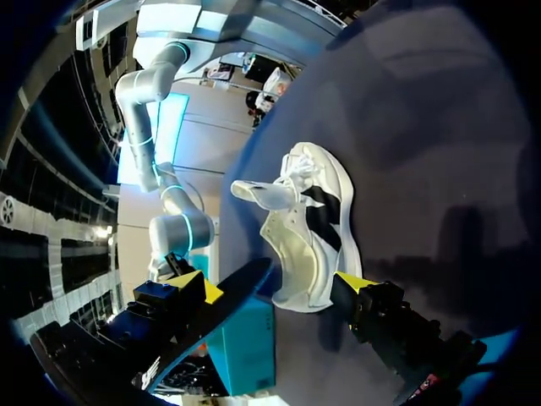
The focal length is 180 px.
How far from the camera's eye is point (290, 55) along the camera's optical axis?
60.1 centimetres

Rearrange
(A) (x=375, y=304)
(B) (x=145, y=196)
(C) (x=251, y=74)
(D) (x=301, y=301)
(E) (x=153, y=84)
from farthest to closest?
(C) (x=251, y=74)
(B) (x=145, y=196)
(E) (x=153, y=84)
(D) (x=301, y=301)
(A) (x=375, y=304)

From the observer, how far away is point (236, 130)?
100.80 inches

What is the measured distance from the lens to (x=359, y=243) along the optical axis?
0.237 m

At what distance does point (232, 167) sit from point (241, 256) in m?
0.499

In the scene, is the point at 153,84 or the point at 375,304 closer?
the point at 375,304

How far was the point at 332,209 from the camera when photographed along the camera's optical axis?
238 mm

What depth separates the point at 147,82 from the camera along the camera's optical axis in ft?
1.067

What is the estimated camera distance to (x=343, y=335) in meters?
0.219

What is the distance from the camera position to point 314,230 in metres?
0.217

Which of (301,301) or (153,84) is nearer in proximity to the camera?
(301,301)

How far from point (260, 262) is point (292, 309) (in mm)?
72

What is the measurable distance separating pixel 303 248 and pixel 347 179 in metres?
0.125

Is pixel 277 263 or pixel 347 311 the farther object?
pixel 277 263

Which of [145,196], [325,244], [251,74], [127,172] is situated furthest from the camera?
[251,74]

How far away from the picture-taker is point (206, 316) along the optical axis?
0.144 meters

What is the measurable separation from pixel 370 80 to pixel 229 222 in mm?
804

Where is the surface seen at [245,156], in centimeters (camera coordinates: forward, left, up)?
(76.1, 10.3, 22.5)

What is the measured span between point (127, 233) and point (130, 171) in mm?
820

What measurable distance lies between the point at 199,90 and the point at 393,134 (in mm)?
3143

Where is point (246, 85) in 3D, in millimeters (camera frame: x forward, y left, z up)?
(2551, 388, 2110)

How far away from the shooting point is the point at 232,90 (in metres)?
2.632

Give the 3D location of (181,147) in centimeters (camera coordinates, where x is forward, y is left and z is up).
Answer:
(210.4, 117.5, 80.1)
